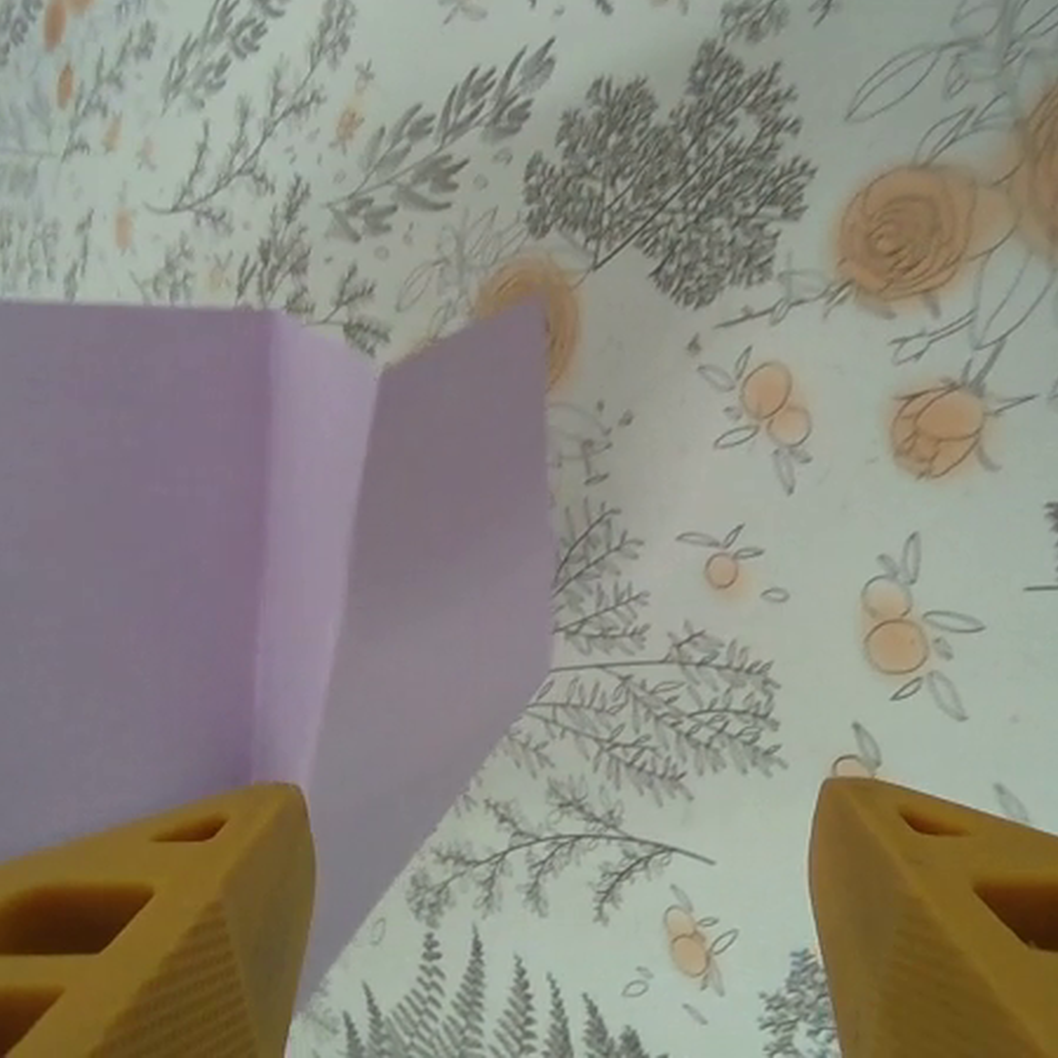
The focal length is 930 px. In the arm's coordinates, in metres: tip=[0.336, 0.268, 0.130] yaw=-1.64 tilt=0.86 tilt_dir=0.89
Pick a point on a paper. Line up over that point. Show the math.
Paper: pixel (85, 541)
Going straight down, the gripper lands at: (978, 665)
Error right in the image ≈ -0.096 m
Error up in the image ≈ 0.026 m
Image right, in the arm's axes = (cos(yaw), sin(yaw)) = (cos(-1.64), sin(-1.64)) = (-0.069, -0.998)
Image up, in the arm's axes = (-sin(yaw), cos(yaw)) = (0.998, -0.069)
Move = error right × image right + error up × image up = -0.096 × (-0.069, -0.998) + 0.026 × (0.998, -0.069) = (0.033, 0.094) m
New position = tip + move = (0.336, 0.268) + (0.033, 0.094) = (0.369, 0.362) m
Length of the move = √(0.033² + 0.094²) = 0.100 m
Already lined up (within 0.02 m)? 0.100 ≥ 0.02, so no
